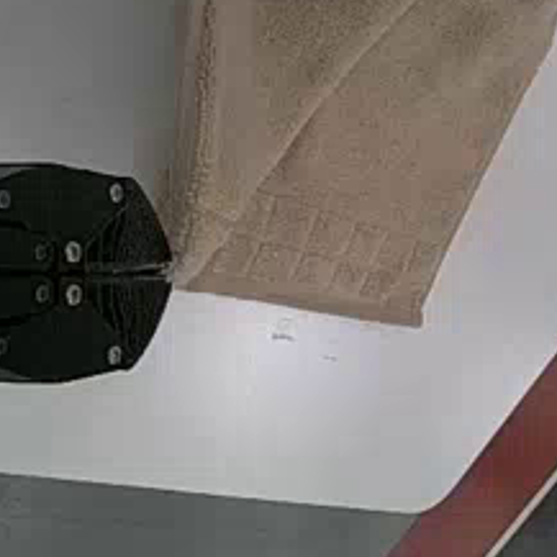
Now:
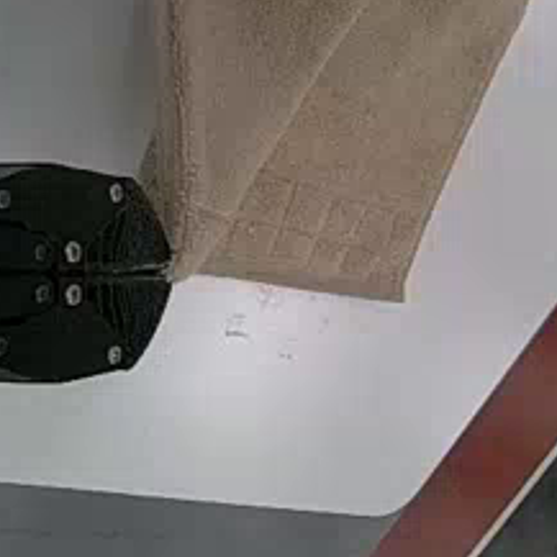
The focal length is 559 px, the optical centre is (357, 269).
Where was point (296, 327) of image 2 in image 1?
[336, 335]
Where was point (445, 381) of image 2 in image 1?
[480, 386]
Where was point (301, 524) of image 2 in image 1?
[325, 518]
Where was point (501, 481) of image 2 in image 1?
[525, 477]
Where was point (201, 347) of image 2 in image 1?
[244, 357]
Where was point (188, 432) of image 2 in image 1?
[230, 439]
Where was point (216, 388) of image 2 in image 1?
[258, 397]
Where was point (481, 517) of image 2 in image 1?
[504, 512]
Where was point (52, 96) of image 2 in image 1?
[106, 115]
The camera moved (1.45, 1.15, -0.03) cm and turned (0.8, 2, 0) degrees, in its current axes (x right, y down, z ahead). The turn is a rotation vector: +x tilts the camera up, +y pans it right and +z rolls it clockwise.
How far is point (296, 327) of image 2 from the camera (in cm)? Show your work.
In image 1: (336, 335)
Lens distortion: small
With the camera's turn undone = (336, 335) rotated by (-0.8, -2, 0) degrees = (316, 343)
Parallax in x = 316 - 296 = 20 px
Pixels from centre = 316 - 357 = -41 px
Depth = (focal length * move right - pixels from centre * move ahead) / parallax = (559 * 1.45 - (-41) * (-0.03)) / 20 = (810.55 - 1.23) / 20 = 809.32 / 20 = 40.5 cm
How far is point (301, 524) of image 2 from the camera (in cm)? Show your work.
In image 1: (325, 518)
Lens distortion: small
With the camera's turn undone = (325, 518) rotated by (-0.8, -2, 0) degrees = (305, 528)
Parallax in x = 305 - 301 = 4 px, too small to triangulate
Estimated depth ≈ 194.2 cm
